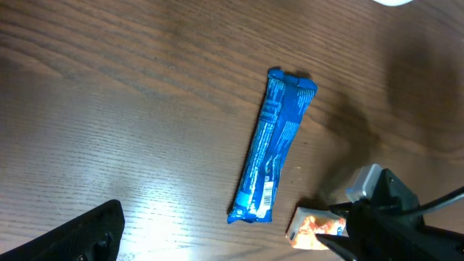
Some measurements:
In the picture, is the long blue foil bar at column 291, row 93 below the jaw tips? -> no
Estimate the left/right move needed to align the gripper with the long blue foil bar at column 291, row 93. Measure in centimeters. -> right 6.6
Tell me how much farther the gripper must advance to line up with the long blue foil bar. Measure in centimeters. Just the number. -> 19.0
